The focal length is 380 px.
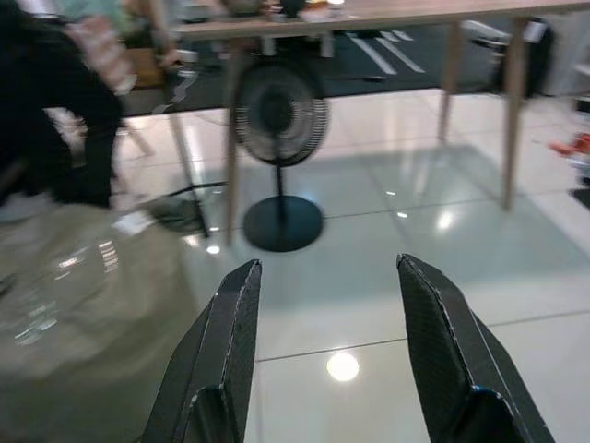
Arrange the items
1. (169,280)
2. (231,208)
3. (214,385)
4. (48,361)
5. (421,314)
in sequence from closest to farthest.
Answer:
(214,385) → (421,314) → (48,361) → (169,280) → (231,208)

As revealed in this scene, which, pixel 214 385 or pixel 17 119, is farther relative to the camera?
pixel 17 119

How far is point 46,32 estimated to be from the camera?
968 mm

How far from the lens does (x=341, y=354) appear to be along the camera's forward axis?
94.4 cm

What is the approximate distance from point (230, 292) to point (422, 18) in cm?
104.7

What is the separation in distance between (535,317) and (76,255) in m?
1.14

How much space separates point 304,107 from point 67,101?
0.66 m

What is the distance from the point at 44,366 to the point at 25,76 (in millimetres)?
715

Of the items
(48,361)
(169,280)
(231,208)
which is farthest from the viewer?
(231,208)

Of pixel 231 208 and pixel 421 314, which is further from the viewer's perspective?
pixel 231 208

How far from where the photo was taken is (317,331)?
1.00 metres

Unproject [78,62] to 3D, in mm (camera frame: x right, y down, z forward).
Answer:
(-606, -434, 1040)

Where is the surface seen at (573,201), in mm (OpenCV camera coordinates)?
(1025, -66, 1397)

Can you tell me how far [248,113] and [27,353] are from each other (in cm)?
76.3

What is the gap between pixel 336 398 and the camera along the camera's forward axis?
2.842 ft

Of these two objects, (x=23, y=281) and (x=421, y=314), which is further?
(x=23, y=281)

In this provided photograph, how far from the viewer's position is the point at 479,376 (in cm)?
6.8

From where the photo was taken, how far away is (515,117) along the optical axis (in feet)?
3.95

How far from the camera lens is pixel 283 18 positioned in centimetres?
95.4

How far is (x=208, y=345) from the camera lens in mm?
75

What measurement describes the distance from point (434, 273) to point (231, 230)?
1.22 m

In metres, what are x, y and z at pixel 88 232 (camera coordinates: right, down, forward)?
(-0.479, 0.029, 0.858)

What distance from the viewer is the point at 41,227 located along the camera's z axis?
845 mm
